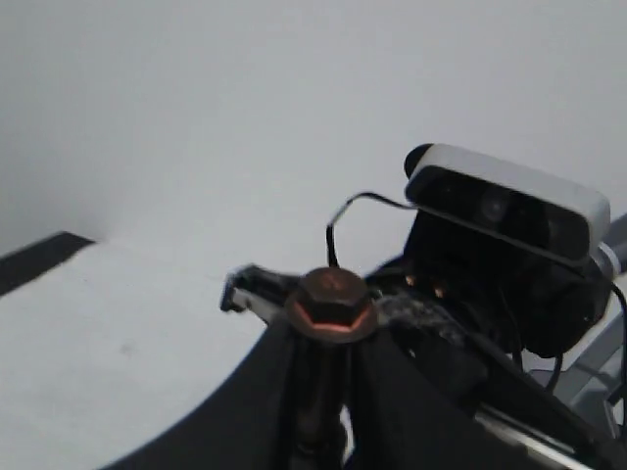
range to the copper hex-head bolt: 0.101 metres
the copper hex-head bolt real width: 0.019 metres
